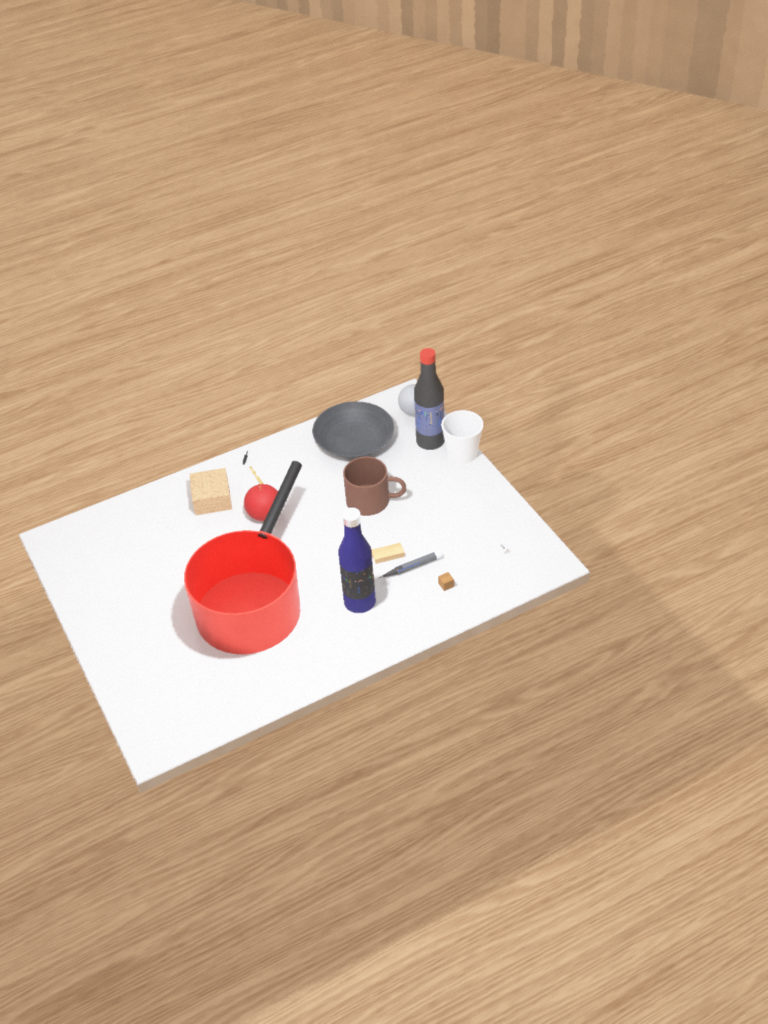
Query: What is the depth value of the bowl seen at (353, 429)?
Result: about 2.65 meters
Query: depth from camera for the pot seen at (246, 584)
Result: about 2.36 meters
Query: From where the camera sits, does the point at (370, 385) lie nearer than the cup seen at (462, 435)? Yes or no?
Result: no
